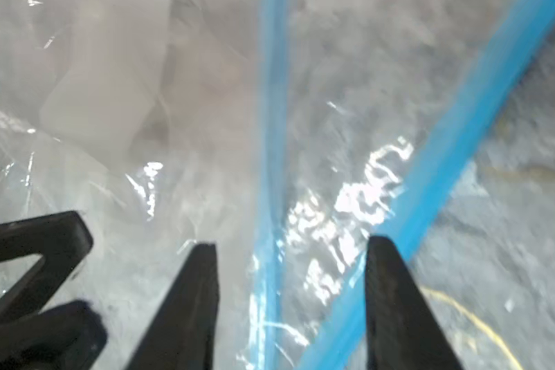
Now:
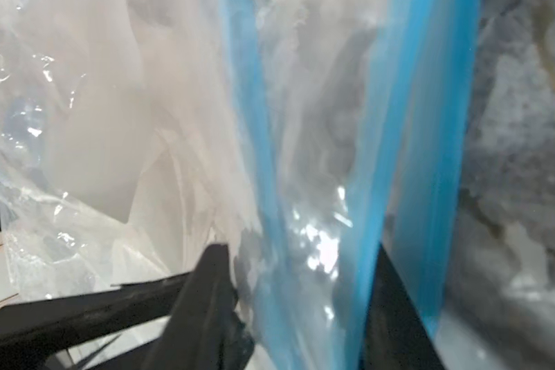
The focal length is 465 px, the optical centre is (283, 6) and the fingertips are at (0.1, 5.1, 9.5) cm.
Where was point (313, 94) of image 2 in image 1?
[334, 76]
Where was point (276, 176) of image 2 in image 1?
[286, 136]
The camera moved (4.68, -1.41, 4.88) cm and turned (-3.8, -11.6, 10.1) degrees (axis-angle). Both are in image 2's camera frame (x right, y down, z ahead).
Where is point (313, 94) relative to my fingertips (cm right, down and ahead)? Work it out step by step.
In image 1: (334, 76)
Lens distortion: small
Corrected for the turn = (334, 76) rotated by (3.8, 11.6, -10.1) degrees = (441, 28)
Shift in x = 441 - 313 = 128 px
Pixels from centre = 441 - 283 = 158 px
Depth = (focal length * move right - pixels from centre * move ahead) / shift = (465 * 4.68 - 158 * 4.88) / 128 = (2176.2 - 771.04) / 128 = 1405.16 / 128 = 11.0 cm
Right of the camera = (x - centre x) * depth / focal length = (313 - 283) * 11.0 / 465 = 0.7 cm
Down from the camera = (y - centre y) * depth / focal length = (94 - 6) * 11.0 / 465 = 2.1 cm
Offset = (right, down, depth) - fingertips = (0.7, 2.1, 11.0) - (0.1, 5.1, 9.5) = (0.6, -3.0, 1.5) cm
Would closing now pinch that exact spot? no
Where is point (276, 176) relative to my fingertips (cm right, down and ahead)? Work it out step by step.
In image 1: (286, 136)
Lens distortion: small
Corrected for the turn = (286, 136) rotated by (3.8, 11.6, -10.1) degrees = (401, 95)
Shift in x = 401 - 276 = 125 px
Pixels from centre = 401 - 283 = 118 px
Depth = (focal length * move right - pixels from centre * move ahead) / shift = (465 * 4.68 - 118 * 4.88) / 125 = (2176.2 - 575.84) / 125 = 1600.36 / 125 = 12.8 cm
Right of the camera: about -0.2 cm
Down from the camera: about 4.4 cm
Offset = (right, down, depth) - fingertips = (-0.2, 4.4, 12.8) - (0.1, 5.1, 9.5) = (-0.3, -0.7, 3.3) cm
Would closing now pinch that exact spot? no
